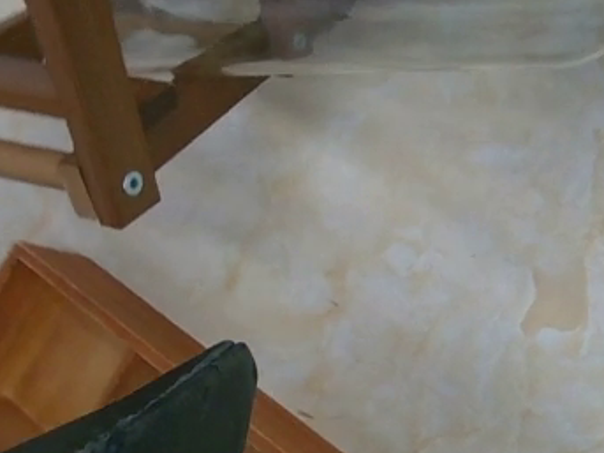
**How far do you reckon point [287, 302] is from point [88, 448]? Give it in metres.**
0.297 metres.

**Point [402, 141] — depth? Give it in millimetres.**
382 millimetres.

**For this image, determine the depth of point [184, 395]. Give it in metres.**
0.119 metres.

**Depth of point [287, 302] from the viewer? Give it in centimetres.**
39.4 centimetres.

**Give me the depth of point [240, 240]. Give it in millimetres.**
412 millimetres.

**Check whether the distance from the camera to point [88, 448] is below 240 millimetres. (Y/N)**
Y.

